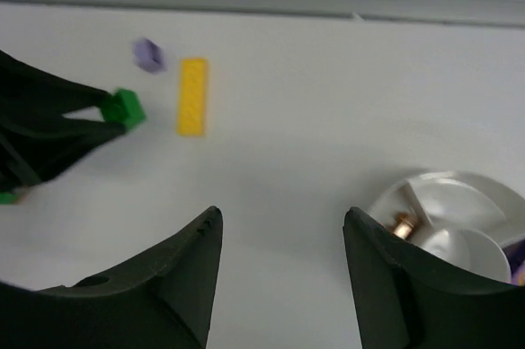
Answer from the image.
How much approach distance remains between the fingertips and the white divided dish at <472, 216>? Round it. Reply in plain English. Answer: Roughly 0.10 metres ahead of the tips.
Camera view: the white divided dish left or right of the gripper? Reply in plain English. Answer: The white divided dish? right.
If the gripper were to line up with the purple lego at <148, 54>, would it shift left or right? Reply in plain English. Answer: Left, that's it.
What is the remaining forward travel for the fingers to reach the purple lego at <148, 54>? Round it. Reply in plain English. Answer: 0.29 metres.
